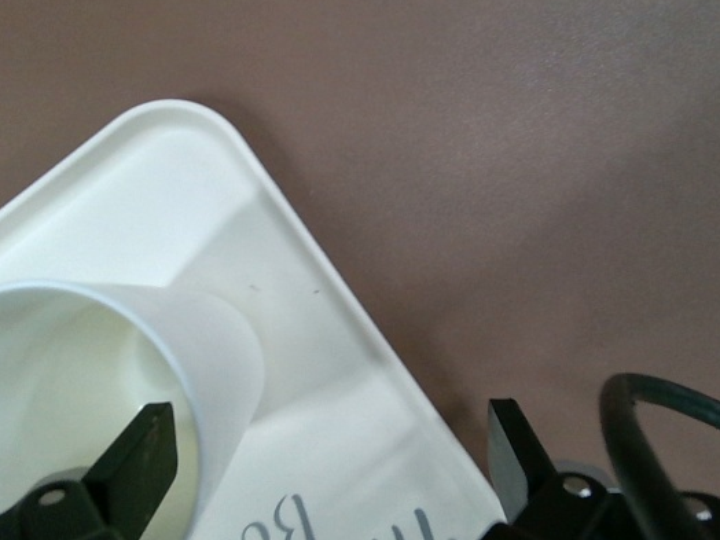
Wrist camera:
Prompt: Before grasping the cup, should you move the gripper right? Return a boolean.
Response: false

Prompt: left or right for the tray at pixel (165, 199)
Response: left

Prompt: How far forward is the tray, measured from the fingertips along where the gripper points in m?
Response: 0.04m

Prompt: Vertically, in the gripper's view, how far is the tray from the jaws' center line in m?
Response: up 0.06m

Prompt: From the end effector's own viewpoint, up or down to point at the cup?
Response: up

